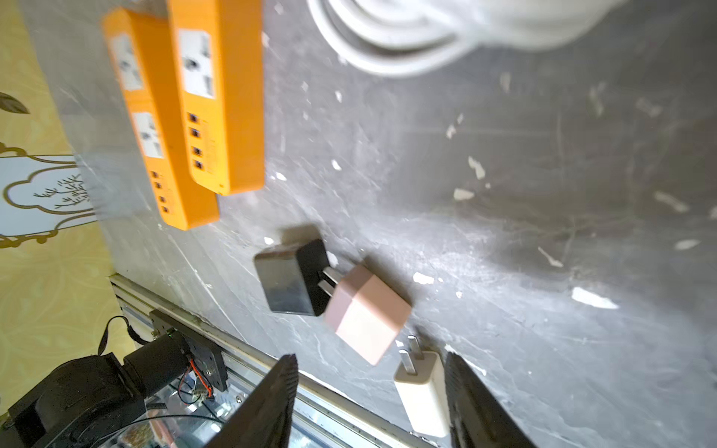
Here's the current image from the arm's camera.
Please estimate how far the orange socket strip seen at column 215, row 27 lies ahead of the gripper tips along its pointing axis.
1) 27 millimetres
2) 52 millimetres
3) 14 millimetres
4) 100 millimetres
4)
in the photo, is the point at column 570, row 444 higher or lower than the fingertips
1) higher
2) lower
2)
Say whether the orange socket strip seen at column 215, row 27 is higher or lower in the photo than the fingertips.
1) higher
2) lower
1)
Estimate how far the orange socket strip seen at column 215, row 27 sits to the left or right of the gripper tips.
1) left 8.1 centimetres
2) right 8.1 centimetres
1)
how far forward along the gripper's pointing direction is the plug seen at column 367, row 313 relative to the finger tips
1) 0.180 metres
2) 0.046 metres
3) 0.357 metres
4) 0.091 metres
2)
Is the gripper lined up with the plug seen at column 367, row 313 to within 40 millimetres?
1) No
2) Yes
2)
